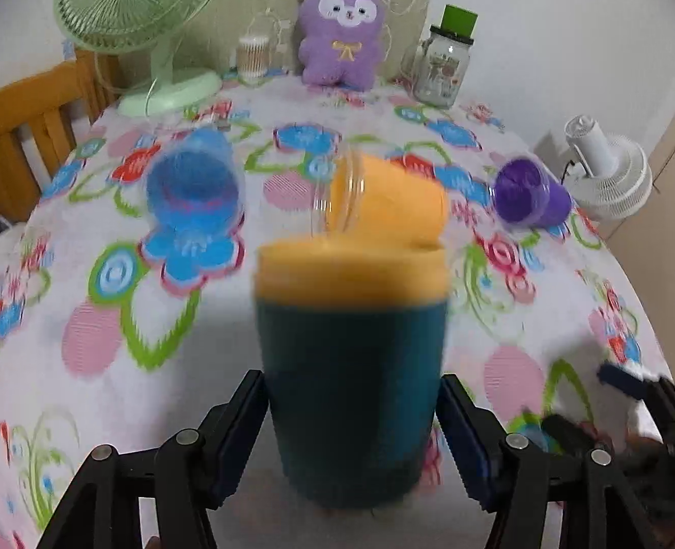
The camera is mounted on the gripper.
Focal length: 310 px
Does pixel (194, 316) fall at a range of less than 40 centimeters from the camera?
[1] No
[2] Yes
2
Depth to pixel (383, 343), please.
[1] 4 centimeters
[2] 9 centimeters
2
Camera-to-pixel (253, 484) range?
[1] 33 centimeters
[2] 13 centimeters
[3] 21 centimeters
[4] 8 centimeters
2
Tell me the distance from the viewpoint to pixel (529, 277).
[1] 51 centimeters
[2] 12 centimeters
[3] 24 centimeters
3
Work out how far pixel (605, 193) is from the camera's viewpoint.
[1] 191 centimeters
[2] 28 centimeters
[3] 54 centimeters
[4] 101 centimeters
3
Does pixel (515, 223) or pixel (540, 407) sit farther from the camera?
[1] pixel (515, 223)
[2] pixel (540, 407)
1
